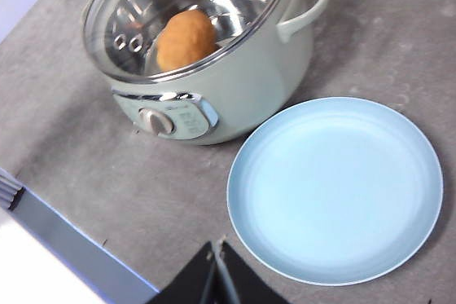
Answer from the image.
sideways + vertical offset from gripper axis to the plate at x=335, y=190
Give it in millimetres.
right: 121 millimeters and down: 72 millimeters

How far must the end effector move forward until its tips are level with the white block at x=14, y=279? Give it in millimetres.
284 millimeters

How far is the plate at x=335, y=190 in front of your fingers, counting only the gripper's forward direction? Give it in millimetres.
227 millimeters

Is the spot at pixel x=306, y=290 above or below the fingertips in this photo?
below

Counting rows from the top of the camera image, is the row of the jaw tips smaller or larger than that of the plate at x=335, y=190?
larger

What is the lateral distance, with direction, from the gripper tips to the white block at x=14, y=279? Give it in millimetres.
left: 261 millimeters

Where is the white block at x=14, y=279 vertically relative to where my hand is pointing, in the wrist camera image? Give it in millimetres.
down: 221 millimeters

